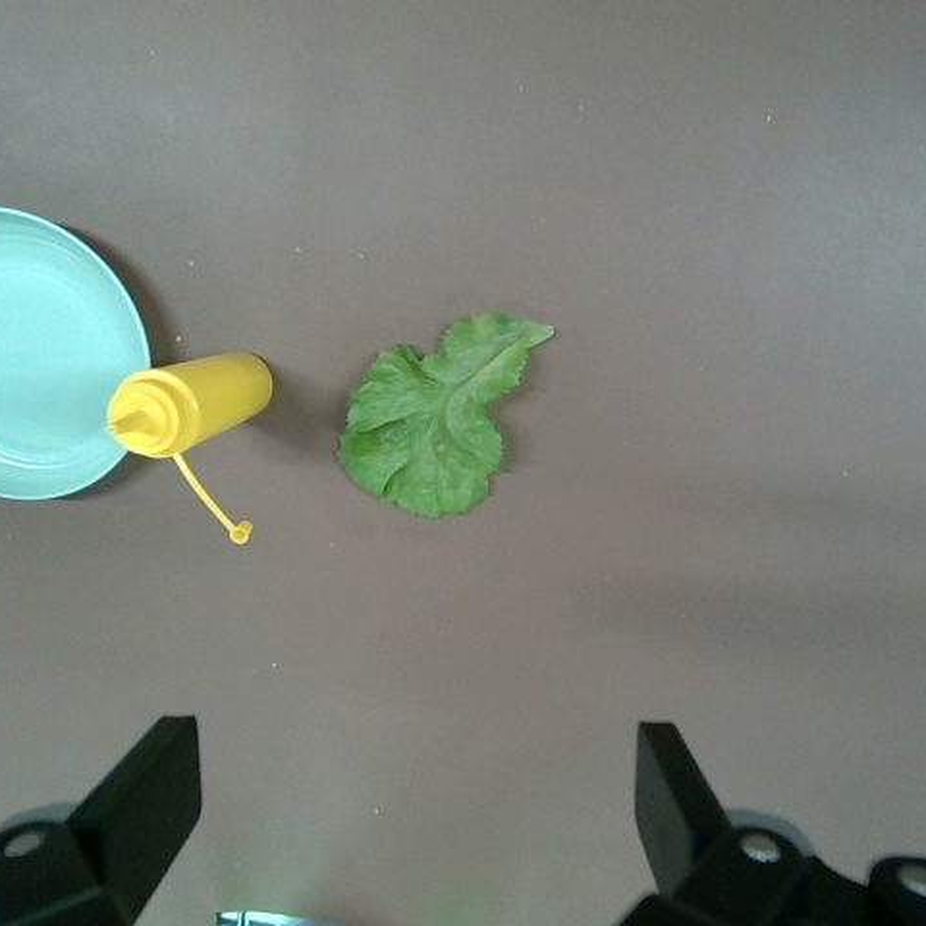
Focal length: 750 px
Relative to the gripper's current aim, how far over and up or down is the leaf at x=419, y=442? Answer in inches. Answer: 0.9 left and 1.4 up
I'd like the distance from the camera to the leaf at x=419, y=442. Answer in inches. Answer: 20.5
